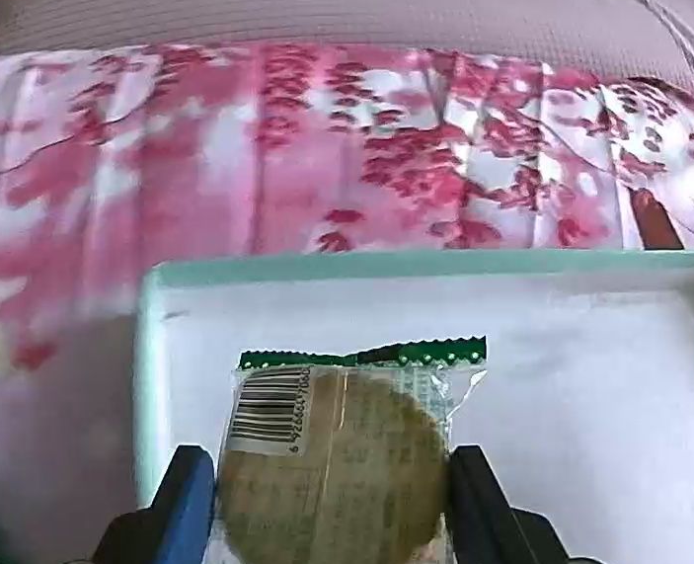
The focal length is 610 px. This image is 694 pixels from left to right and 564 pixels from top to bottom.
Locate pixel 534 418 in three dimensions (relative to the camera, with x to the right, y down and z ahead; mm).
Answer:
(73, 52, 223)

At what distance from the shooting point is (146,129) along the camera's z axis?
0.878ft

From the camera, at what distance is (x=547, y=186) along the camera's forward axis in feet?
0.97

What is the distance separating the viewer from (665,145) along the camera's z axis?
1.148 feet

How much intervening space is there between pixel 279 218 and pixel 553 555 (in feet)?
0.63

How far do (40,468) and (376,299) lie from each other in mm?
137

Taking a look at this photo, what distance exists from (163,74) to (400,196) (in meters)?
0.14

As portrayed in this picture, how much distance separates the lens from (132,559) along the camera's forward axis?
0.250ft

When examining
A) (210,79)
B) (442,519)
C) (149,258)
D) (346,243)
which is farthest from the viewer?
(210,79)

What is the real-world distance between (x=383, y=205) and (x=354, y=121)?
55 millimetres

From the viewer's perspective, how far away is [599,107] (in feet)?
1.15

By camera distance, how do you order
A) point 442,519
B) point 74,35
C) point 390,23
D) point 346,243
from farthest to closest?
point 390,23, point 74,35, point 346,243, point 442,519

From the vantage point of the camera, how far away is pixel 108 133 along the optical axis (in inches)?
10.36

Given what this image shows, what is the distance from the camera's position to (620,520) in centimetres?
20.5

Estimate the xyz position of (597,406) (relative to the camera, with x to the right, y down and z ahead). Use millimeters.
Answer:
(104, 50, 231)

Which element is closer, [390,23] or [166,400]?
[166,400]

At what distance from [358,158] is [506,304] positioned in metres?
0.10

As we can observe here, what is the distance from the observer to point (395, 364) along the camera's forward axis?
0.13m

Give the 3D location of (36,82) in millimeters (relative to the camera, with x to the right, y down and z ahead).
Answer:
(-162, -107, 277)

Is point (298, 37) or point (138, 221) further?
point (298, 37)

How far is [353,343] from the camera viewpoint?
8.82 inches

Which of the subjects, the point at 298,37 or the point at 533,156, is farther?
the point at 298,37

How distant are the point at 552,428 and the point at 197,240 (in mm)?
158
